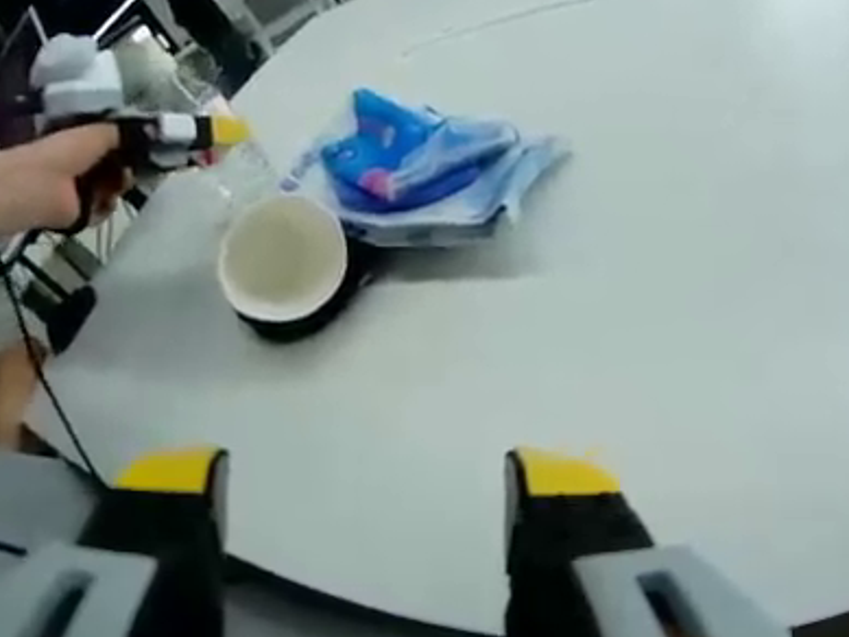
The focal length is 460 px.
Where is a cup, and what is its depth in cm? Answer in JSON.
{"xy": [282, 260], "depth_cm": 27.1}
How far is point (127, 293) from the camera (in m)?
0.490
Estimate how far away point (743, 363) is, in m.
0.133
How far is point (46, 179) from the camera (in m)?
0.256
